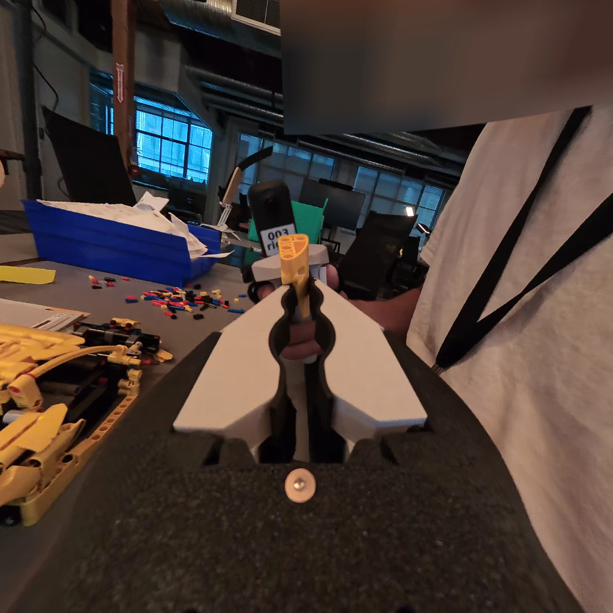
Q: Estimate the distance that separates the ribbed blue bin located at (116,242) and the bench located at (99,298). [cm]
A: That's roughly 13.5 centimetres.
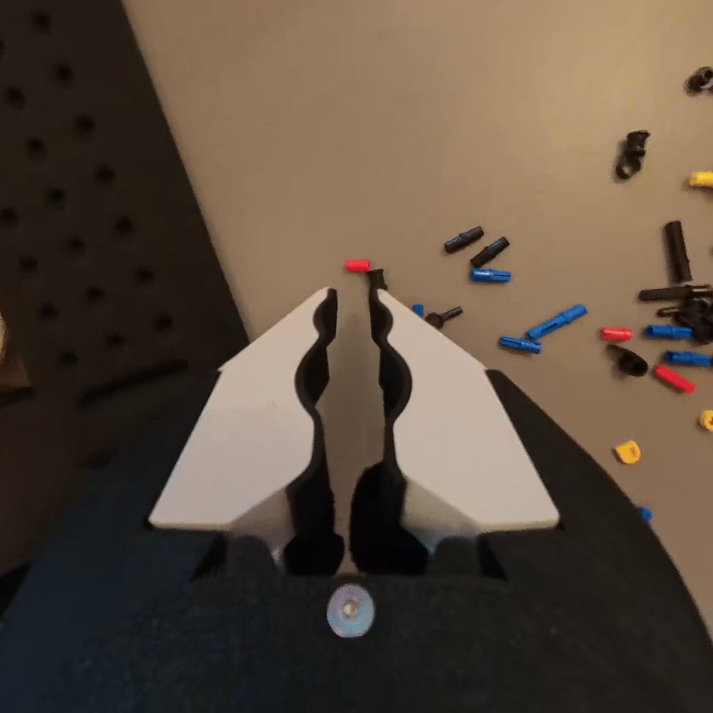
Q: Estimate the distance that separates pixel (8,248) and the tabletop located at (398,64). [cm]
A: That's roughly 18.2 centimetres.
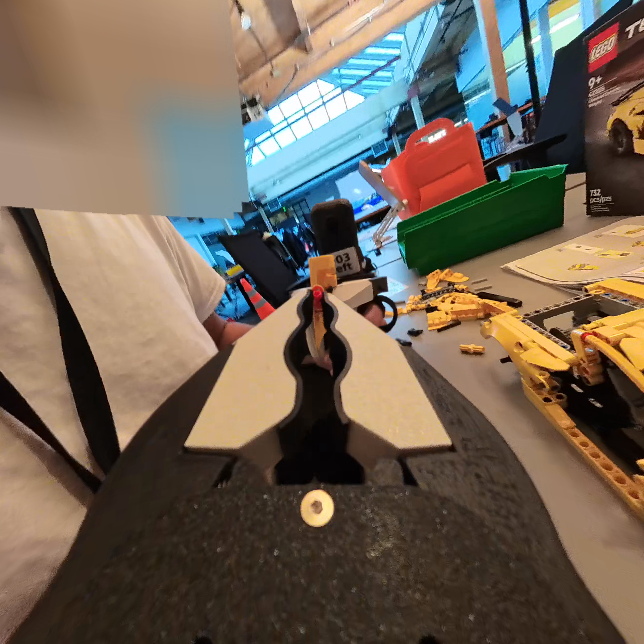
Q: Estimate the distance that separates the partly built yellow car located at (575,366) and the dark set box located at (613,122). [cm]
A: That's roughly 46.2 centimetres.
